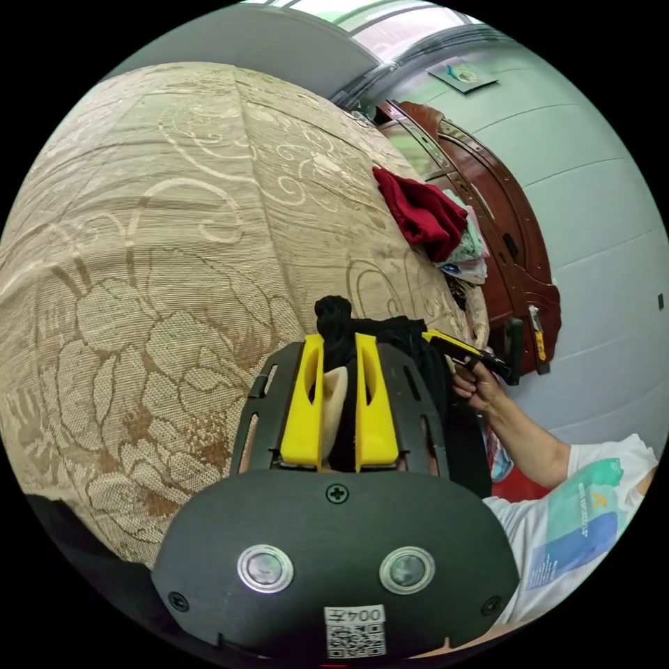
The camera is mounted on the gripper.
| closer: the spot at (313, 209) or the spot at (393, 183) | The spot at (313, 209). |
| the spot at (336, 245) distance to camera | 11 inches. |
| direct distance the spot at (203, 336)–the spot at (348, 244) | 10 inches. |
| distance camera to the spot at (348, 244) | 12 inches. |
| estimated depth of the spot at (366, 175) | 20 inches. |
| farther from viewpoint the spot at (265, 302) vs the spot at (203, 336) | The spot at (265, 302). |
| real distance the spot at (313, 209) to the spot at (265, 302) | 8 inches. |
